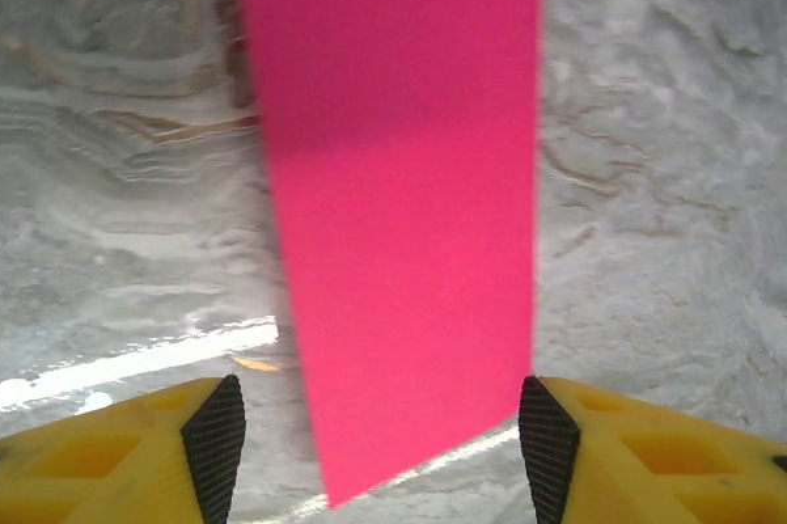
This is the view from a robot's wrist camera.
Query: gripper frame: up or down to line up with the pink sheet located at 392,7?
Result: up
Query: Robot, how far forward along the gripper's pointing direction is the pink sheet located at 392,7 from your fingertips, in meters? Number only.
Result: 0.088
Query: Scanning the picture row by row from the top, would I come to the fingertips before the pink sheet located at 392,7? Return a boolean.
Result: false
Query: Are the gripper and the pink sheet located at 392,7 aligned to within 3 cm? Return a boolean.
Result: false
